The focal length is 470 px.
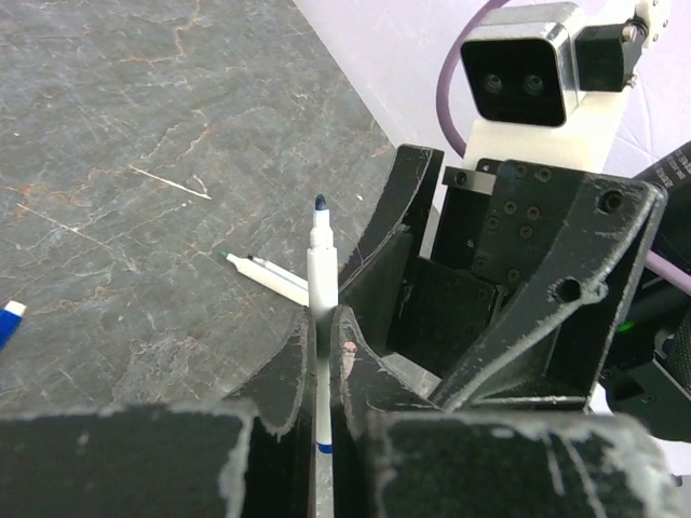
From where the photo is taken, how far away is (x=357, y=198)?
1.792 ft

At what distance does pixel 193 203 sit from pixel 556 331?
12.00 inches

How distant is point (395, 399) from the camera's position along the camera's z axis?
79mm

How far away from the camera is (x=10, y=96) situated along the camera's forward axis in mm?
322

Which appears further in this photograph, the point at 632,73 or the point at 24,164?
the point at 24,164

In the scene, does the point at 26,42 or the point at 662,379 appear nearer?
the point at 662,379

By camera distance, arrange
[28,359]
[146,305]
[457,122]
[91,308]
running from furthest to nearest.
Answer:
[457,122] > [146,305] > [91,308] > [28,359]

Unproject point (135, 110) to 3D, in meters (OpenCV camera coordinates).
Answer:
(-0.179, -0.126, 0.391)

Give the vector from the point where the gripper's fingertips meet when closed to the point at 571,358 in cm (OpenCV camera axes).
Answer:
(8.6, 1.6, 1.8)

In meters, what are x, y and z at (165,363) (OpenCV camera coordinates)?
(-0.119, 0.069, 0.305)

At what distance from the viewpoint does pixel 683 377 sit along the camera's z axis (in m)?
0.23

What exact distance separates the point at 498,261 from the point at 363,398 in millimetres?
130

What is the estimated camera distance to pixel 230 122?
18.19 inches

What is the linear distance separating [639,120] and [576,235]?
479mm

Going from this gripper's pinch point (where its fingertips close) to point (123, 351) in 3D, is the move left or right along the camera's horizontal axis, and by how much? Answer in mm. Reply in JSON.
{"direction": "left", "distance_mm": 134}

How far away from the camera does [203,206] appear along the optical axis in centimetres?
38.9

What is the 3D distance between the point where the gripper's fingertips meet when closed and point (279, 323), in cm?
24.0

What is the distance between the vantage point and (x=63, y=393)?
0.26 meters

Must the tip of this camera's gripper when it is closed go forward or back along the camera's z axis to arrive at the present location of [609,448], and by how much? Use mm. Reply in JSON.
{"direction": "back", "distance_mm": 116}

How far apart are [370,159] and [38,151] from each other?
0.39 metres

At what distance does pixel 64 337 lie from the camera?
271 mm

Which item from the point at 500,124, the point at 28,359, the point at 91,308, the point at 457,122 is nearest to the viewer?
the point at 500,124

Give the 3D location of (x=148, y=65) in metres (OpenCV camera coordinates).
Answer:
(-0.183, -0.180, 0.427)

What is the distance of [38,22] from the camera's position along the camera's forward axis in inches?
14.54

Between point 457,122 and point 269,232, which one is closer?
point 269,232

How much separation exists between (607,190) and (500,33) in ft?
0.23

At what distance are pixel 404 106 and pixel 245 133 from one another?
0.972 feet
